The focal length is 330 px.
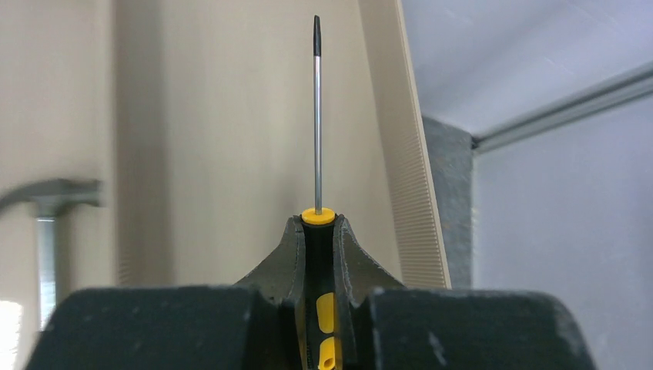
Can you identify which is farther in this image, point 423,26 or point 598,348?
point 598,348

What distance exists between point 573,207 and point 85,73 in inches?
21.64

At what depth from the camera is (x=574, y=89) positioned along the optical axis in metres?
0.43

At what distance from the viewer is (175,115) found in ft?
0.61

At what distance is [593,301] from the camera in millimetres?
398

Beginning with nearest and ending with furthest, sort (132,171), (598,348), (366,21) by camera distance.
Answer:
(132,171)
(366,21)
(598,348)

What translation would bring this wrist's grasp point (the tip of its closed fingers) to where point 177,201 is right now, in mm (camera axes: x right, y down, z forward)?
(-77, -9, 26)

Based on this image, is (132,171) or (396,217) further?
(396,217)

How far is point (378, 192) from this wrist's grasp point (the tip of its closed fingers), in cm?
8.9

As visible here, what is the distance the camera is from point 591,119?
0.43m

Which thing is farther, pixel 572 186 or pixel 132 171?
pixel 572 186

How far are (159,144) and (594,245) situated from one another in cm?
49.0

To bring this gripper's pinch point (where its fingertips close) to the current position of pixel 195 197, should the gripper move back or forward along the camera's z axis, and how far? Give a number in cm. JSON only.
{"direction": "forward", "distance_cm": 3.1}

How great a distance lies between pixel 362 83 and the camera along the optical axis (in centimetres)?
24.3

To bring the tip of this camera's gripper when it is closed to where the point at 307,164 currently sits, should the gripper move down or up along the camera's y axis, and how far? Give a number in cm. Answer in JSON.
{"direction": "up", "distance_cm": 3.1}

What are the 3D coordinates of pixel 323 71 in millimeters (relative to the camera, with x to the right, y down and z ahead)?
(-1, -80, 232)

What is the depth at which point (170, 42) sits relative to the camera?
7.55 inches

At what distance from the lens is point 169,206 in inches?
6.81

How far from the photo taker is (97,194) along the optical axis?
0.682 feet

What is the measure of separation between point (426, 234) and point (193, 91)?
0.530 ft

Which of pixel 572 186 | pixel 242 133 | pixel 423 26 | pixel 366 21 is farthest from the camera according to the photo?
pixel 572 186

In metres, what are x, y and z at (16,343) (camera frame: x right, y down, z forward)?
(-0.174, 0.089, 0.187)

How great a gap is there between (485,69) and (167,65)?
37.5 cm

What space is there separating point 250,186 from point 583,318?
17.57 inches

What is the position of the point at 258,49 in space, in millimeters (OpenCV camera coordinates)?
(-43, -88, 214)

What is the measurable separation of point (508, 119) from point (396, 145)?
39.1cm

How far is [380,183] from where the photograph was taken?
231mm
